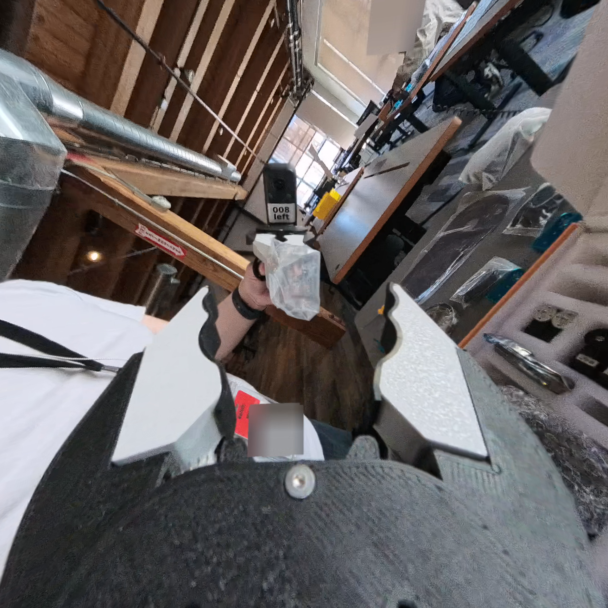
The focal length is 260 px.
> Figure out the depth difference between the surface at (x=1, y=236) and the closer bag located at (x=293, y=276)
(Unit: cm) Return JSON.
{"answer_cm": 128}
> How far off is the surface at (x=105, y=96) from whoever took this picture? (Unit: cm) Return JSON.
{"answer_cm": 253}
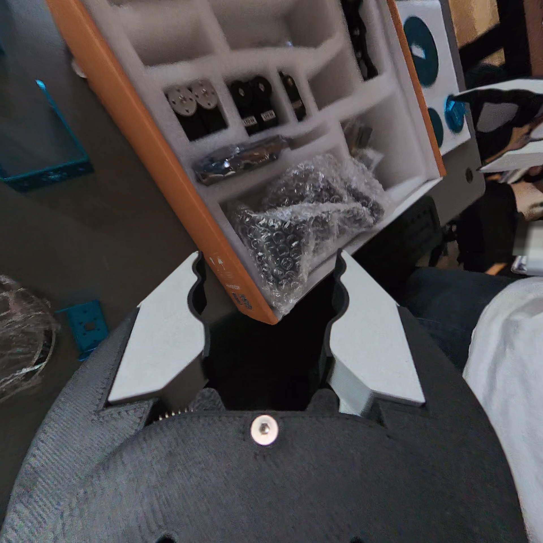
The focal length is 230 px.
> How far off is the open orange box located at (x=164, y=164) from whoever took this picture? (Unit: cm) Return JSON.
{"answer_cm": 16}
